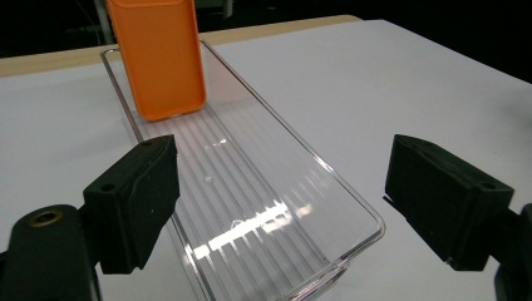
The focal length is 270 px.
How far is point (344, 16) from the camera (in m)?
0.697
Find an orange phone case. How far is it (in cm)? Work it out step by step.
Pixel: (153, 23)
Opposite edges: (123, 61), (199, 51)
Apparent size = √((199 − 123)² + (61 − 51)²) = 77 px
Physical size ≈ 7.3 cm
Depth = focal length × physical size ÷ apparent size = 270 × 7.3 ÷ 77 = 25.6 cm
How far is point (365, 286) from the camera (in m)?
0.196
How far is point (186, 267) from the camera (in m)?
0.188
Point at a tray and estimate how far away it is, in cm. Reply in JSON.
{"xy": [272, 226], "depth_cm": 22.0}
